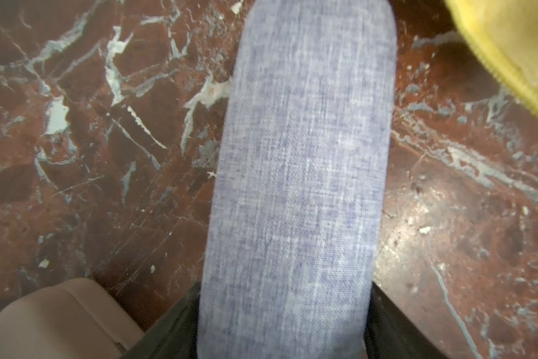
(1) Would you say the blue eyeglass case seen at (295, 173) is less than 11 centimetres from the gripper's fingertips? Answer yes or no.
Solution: yes
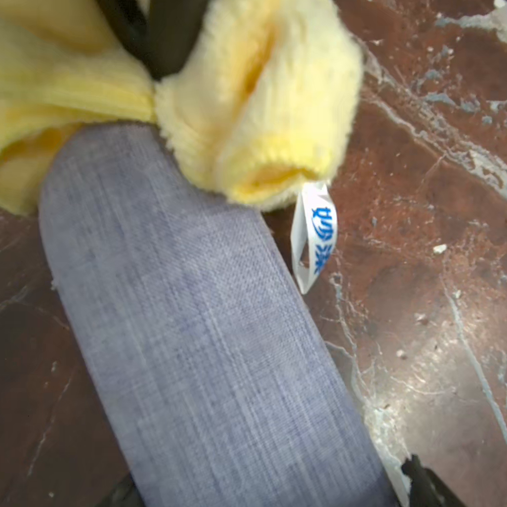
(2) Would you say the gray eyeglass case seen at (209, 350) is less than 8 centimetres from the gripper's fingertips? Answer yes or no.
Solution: yes
